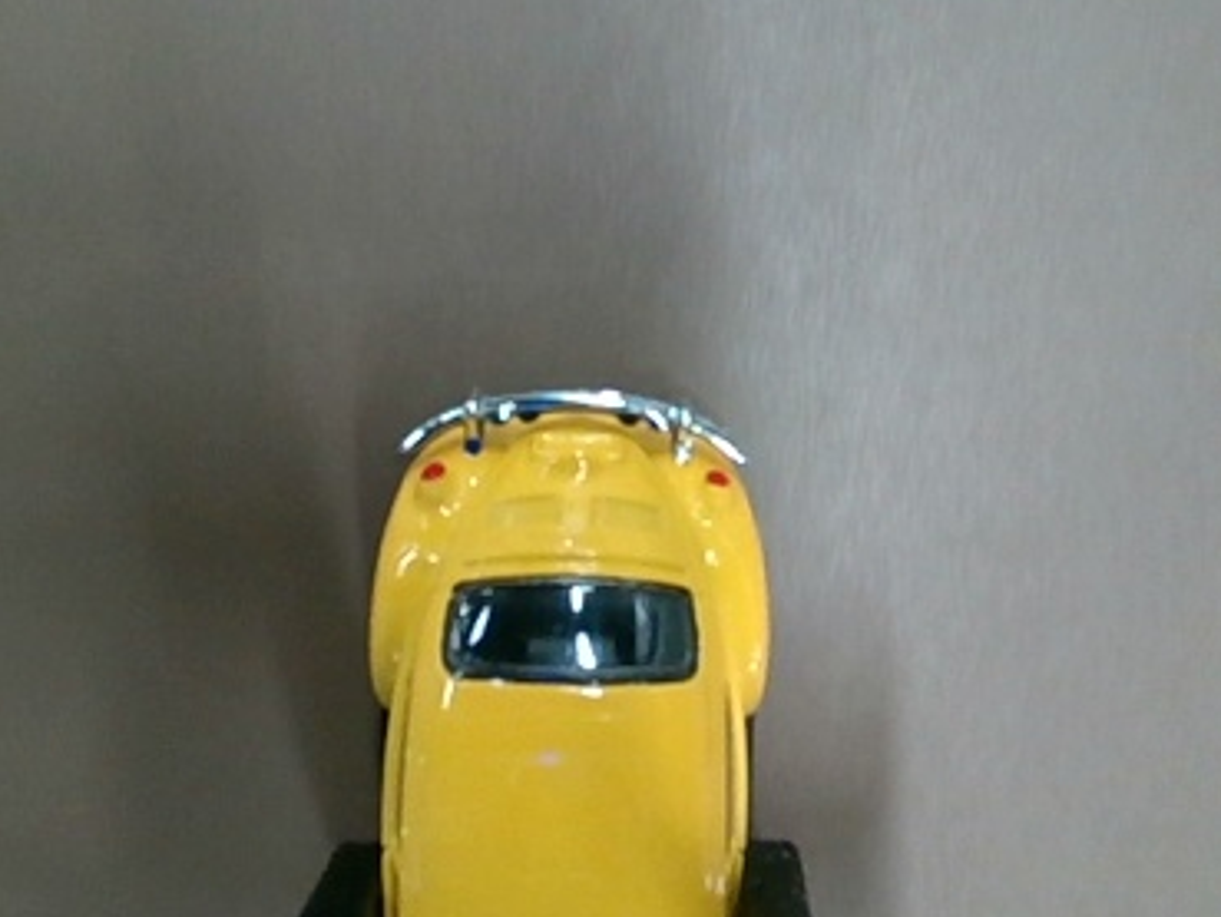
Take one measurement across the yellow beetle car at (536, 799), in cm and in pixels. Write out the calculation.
Real span ≈ 3.8 cm
Opposite edges: (385, 797), (745, 804)
Apparent span = √((745 - 385)² + (804 - 797)²) = 360 px
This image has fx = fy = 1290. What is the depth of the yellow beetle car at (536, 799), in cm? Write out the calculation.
Distance from the camera = focal length · real span / apparent span = 1290 · 3.8 / 360 = 13.6 cm
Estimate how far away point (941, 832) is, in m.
0.165
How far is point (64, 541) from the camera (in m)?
0.157
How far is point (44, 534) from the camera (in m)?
0.156
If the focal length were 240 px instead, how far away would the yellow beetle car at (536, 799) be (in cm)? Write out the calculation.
Distance from the camera = focal length · real span / apparent span = 240 · 3.8 / 360 = 2.5 cm
